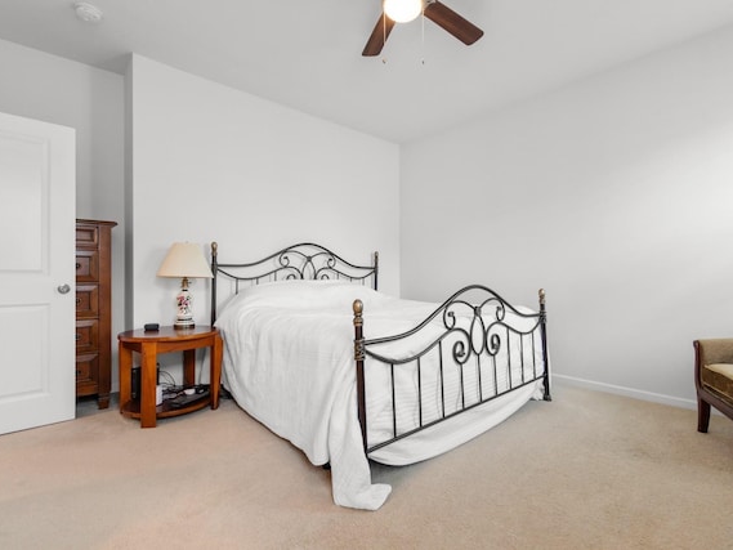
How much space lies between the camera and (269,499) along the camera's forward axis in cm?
167

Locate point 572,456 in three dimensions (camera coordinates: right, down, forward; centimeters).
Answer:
(112, 98, 200)

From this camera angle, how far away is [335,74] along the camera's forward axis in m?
3.24

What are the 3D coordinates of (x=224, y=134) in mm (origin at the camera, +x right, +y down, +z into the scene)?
(-1260, -1256, 3434)

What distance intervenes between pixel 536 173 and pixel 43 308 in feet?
13.3

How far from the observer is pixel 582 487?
5.57 feet

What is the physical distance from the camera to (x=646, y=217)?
2.87 meters

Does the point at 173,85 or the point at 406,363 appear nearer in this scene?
the point at 406,363

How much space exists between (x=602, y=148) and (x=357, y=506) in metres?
3.27

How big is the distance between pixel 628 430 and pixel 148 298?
11.6 ft

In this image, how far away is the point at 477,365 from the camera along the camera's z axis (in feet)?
7.42

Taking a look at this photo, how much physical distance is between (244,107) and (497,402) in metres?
3.30

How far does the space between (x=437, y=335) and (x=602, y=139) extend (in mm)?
2423

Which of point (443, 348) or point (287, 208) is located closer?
point (443, 348)

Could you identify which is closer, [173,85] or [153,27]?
[153,27]

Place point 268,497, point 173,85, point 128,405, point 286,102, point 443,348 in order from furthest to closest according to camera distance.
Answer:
point 286,102 → point 173,85 → point 128,405 → point 443,348 → point 268,497

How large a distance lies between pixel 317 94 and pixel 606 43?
2.41 meters

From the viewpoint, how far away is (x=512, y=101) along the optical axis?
3655mm

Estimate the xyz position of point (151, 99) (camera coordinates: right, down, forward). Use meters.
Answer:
(-1.69, -1.39, 3.06)

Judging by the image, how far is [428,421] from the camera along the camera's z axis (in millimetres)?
1978

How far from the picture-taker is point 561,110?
3375mm

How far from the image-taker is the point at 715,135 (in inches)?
101

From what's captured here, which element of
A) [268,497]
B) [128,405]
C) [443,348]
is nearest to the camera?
[268,497]
